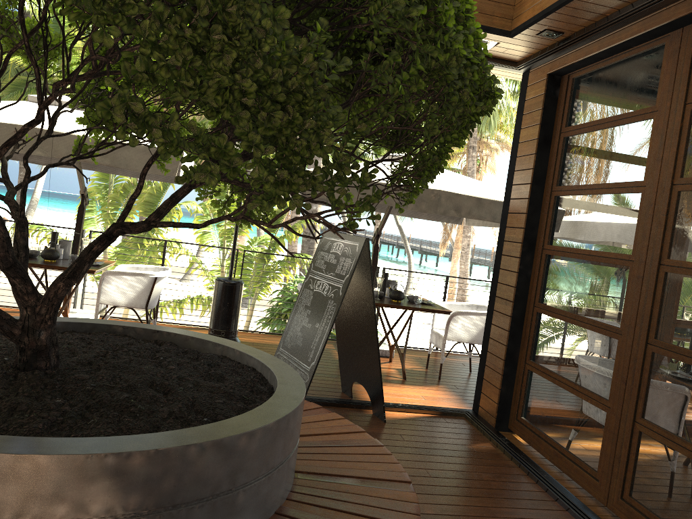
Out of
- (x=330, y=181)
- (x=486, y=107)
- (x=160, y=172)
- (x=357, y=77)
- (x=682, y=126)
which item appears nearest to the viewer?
(x=330, y=181)

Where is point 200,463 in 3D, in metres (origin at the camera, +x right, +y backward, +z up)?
(-0.39, -1.59, -0.57)

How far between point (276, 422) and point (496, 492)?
7.47ft

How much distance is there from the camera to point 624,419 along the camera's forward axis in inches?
136

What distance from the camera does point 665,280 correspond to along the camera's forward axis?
10.9ft

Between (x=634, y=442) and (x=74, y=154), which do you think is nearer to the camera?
(x=74, y=154)

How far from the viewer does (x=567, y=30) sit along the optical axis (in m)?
4.07

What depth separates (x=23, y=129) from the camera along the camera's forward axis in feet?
4.96

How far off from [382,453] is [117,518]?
1320 millimetres

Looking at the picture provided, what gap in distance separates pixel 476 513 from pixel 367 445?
108 centimetres

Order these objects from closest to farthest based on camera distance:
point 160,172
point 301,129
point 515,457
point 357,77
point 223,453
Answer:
point 301,129 → point 223,453 → point 357,77 → point 515,457 → point 160,172

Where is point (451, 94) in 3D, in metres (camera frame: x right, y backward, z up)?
(0.28, -1.59, 0.41)

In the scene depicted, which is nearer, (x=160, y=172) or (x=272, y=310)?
(x=160, y=172)

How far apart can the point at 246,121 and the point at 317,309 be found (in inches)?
142

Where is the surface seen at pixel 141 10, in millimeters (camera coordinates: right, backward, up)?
(-307, -901, 357)

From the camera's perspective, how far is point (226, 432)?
5.49ft

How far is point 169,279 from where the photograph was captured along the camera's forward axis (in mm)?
26793

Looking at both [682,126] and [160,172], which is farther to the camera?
[160,172]

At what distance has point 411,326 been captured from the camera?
75.6ft

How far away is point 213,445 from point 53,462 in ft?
1.28

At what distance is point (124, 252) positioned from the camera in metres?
12.1

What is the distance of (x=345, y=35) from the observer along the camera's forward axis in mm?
2086

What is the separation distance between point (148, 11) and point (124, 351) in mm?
1816
